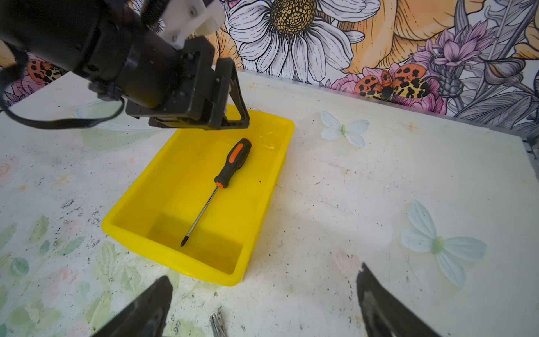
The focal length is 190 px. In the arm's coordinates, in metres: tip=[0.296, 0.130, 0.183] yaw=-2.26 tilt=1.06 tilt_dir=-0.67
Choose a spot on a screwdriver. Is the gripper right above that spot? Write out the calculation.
Screwdriver: at (233, 163)
Where the gripper would land: (266, 300)
Error right in the image ≈ -0.054 m
Error up in the image ≈ 0.184 m
Image right, in the arm's axes = (cos(yaw), sin(yaw)) = (cos(-2.26), sin(-2.26)) = (-0.636, -0.772)
Image up, in the arm's axes = (-sin(yaw), cos(yaw)) = (0.772, -0.636)
Move = error right · image right + error up · image up = -0.054 · (-0.636, -0.772) + 0.184 · (0.772, -0.636) = (0.176, -0.075) m
New position = tip + move = (0.296, 0.130) + (0.176, -0.075) = (0.472, 0.055) m
Length of the move = √(0.176² + (-0.075)²) = 0.191 m
Lined up (within 0.02 m)? 0.191 ≥ 0.02, so no
